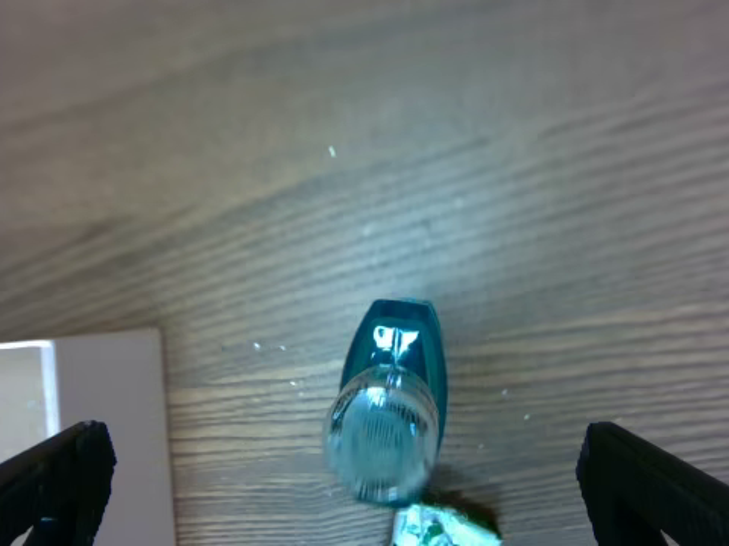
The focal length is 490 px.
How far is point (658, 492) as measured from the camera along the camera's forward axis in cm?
7.3

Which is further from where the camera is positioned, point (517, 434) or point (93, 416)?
point (517, 434)

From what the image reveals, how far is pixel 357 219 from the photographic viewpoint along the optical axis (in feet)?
1.023

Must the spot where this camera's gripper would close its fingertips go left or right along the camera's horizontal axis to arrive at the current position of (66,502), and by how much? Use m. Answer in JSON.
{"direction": "left", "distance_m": 0.045}

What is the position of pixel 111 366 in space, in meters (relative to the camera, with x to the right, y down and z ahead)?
(-0.140, 0.052, 0.265)

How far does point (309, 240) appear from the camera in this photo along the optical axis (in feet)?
1.034

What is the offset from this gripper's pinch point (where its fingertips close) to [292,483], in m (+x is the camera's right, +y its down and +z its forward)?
(-0.041, 0.098, 0.213)

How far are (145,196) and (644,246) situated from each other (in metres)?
0.317

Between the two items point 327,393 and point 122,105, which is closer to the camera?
point 327,393

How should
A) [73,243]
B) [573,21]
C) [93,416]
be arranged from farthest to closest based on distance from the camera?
[73,243]
[573,21]
[93,416]

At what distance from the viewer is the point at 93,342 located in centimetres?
25.3

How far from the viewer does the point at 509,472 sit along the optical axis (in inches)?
11.48

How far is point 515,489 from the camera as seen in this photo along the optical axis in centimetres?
29.1

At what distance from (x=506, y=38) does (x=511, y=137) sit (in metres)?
0.062

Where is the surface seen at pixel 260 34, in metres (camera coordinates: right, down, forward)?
(-0.071, -0.162, 0.327)

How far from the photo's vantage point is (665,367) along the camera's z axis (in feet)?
0.932

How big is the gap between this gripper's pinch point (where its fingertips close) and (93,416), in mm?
203

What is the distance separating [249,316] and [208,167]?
0.104 meters

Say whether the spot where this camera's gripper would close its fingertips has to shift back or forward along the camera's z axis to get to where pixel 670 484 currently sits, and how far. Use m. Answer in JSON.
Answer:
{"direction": "back", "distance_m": 0.024}

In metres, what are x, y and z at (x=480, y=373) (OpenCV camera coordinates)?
(0.069, 0.060, 0.297)

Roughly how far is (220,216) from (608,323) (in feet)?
0.811

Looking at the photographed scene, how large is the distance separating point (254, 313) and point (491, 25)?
9.24 inches

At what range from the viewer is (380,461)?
0.168 metres

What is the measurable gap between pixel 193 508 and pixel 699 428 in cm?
30.6

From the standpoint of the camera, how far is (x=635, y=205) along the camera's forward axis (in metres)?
0.291

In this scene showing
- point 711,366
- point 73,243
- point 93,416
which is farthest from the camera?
point 73,243

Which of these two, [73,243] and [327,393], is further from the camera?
[73,243]
